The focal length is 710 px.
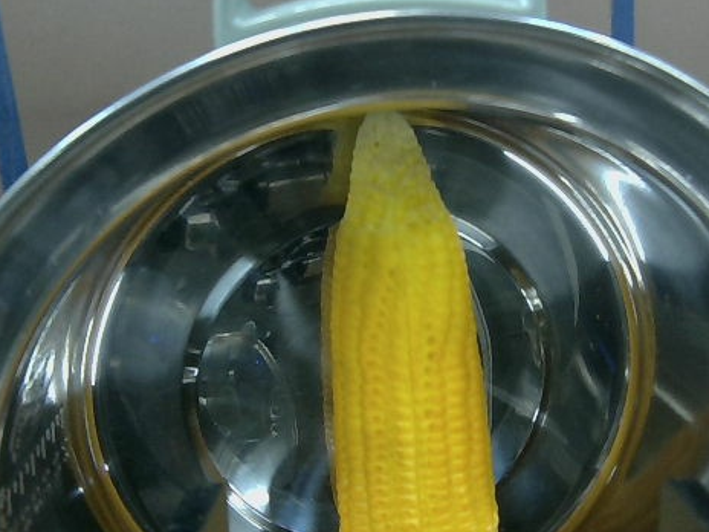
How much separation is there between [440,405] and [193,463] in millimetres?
109

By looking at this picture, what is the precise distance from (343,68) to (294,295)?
12.7cm

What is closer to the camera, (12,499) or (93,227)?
(93,227)

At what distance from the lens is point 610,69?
0.475 ft

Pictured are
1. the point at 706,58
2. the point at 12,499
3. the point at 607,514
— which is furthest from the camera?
the point at 706,58

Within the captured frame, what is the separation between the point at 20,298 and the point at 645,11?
0.817 ft

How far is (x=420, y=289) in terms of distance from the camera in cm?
19.4

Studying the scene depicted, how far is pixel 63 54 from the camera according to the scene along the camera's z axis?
25.5 cm

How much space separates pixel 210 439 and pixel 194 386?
22 millimetres

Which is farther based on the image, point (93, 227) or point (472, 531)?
point (472, 531)

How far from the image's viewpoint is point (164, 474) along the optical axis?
0.258m

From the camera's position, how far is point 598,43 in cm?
14.1

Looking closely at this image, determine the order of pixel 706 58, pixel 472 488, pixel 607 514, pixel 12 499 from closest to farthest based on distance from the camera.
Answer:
pixel 12 499 < pixel 472 488 < pixel 607 514 < pixel 706 58

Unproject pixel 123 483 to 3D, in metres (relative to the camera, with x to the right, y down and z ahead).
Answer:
(-0.079, 0.074, 0.247)

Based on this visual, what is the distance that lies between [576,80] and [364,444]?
0.118m

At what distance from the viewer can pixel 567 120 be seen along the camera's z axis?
0.511 ft

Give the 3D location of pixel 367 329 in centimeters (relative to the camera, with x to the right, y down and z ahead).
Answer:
(0.4, 1.8, 19.7)

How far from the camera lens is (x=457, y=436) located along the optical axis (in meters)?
0.209

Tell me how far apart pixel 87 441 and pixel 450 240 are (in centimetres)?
13.5

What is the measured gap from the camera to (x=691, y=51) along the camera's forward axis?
28.1 cm

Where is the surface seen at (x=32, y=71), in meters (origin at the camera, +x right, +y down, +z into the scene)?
(-0.115, -0.070, 0.256)

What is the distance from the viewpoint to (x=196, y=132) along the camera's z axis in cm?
14.4

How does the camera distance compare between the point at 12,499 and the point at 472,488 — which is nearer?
the point at 12,499
